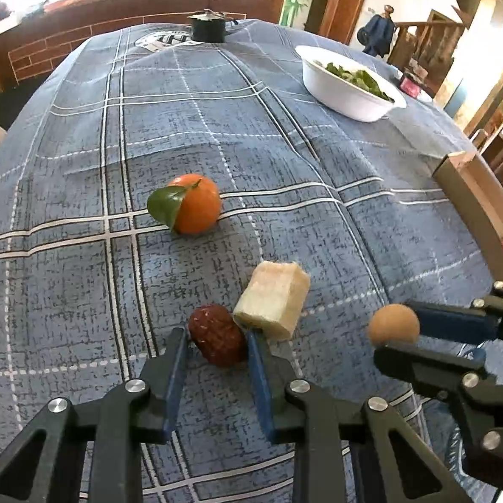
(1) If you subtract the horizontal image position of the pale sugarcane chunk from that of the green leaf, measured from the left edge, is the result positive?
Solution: no
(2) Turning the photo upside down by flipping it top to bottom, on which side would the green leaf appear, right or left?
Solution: left
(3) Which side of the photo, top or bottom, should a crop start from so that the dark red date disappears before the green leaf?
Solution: bottom
